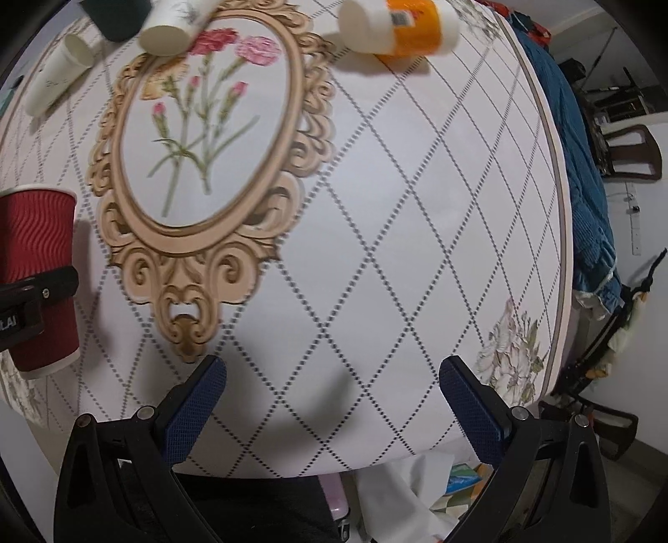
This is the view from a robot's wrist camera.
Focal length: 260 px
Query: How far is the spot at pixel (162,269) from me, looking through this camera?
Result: 15.3 centimeters, roughly.
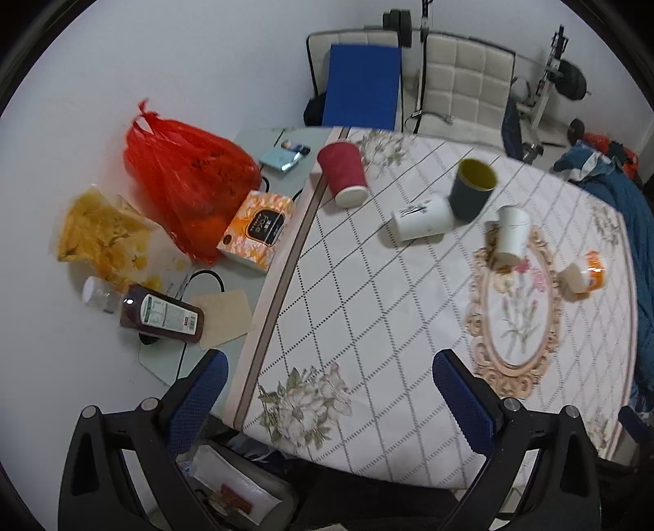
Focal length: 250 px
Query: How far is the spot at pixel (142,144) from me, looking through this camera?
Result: 29.7 centimeters, roughly.
